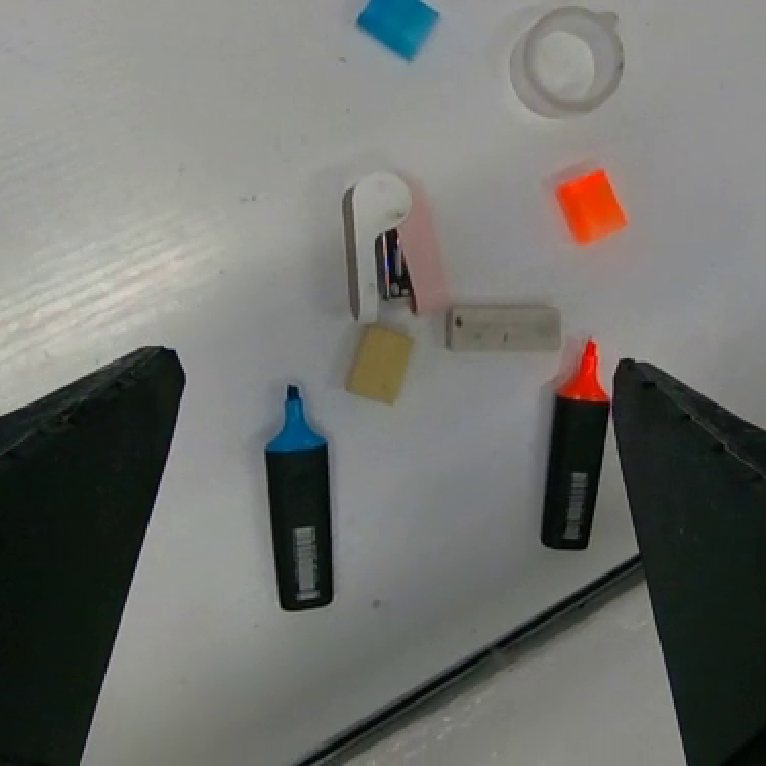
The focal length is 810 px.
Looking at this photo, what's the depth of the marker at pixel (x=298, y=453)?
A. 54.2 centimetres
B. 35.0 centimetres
B
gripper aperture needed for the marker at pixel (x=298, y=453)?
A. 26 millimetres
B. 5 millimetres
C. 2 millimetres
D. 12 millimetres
A
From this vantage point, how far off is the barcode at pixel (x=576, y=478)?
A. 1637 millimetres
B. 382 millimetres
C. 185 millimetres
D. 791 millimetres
B
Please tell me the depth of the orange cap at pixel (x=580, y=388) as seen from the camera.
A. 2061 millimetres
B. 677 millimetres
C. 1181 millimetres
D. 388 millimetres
D
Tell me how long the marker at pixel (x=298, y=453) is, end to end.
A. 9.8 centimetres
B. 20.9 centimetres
A
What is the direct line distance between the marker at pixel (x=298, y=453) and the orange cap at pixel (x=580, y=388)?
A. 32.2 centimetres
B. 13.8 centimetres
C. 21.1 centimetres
B
